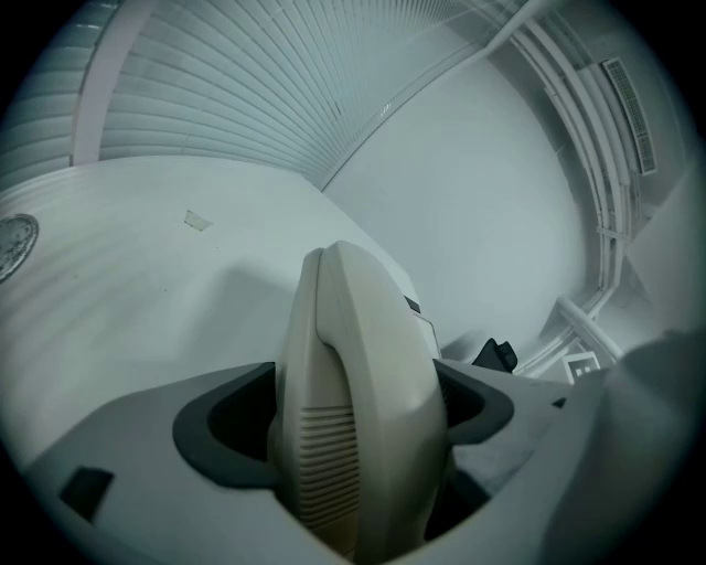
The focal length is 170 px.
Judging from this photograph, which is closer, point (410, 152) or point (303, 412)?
point (303, 412)

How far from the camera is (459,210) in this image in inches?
37.11

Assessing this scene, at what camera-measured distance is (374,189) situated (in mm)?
922

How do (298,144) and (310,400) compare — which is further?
(298,144)

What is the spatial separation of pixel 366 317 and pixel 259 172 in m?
0.435

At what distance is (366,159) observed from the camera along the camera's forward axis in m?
0.822

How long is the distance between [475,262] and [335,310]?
143.9 centimetres

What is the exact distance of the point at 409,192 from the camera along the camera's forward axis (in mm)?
915

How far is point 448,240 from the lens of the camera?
3.491 feet

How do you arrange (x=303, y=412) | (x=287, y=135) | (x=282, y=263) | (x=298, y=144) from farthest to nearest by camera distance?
(x=298, y=144) > (x=287, y=135) > (x=282, y=263) > (x=303, y=412)

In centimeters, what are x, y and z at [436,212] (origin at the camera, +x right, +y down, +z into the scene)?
(53.6, -45.3, 96.9)

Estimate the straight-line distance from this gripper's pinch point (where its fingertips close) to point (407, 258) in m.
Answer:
1.156

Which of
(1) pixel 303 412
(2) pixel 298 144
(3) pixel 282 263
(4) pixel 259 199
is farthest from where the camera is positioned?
(2) pixel 298 144

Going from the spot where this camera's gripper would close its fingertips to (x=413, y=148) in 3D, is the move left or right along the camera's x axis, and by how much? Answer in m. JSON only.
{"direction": "right", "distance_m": 0.330}

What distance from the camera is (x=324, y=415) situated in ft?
0.236

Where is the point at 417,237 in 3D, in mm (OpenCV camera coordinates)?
(438, -305, 1078)

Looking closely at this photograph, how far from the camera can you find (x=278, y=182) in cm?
35.4

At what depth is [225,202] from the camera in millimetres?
178

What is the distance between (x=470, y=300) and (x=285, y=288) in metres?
1.645

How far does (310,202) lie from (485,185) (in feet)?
3.776

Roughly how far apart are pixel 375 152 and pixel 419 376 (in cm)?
107.0

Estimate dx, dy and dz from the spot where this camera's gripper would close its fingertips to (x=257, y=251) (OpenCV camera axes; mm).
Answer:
(-115, -88, 60)

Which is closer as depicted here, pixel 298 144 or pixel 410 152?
pixel 298 144

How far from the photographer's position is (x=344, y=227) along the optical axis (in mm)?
467

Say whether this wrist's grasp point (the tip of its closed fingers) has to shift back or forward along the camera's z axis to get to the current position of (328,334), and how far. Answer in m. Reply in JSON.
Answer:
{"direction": "back", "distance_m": 0.024}

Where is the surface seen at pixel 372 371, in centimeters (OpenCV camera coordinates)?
(0.8, 3.8, 6.5)

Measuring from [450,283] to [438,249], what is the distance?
336 mm
